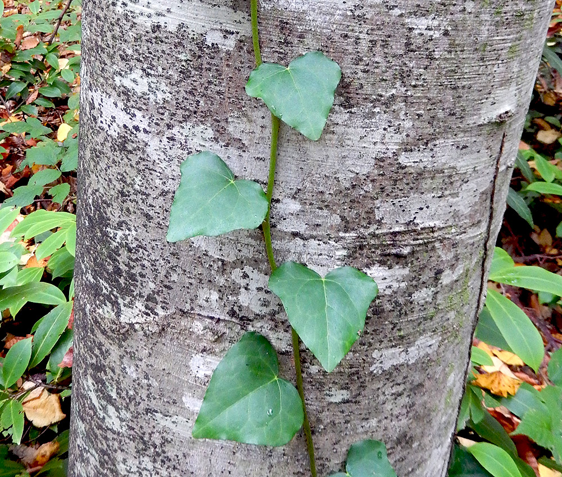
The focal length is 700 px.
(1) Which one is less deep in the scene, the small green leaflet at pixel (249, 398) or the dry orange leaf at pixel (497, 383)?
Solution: the small green leaflet
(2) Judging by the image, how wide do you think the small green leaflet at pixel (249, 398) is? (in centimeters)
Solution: 8.0 cm
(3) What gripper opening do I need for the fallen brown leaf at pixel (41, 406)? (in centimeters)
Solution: 4.7 cm
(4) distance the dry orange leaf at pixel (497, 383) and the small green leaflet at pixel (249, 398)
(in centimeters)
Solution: 44.1 cm
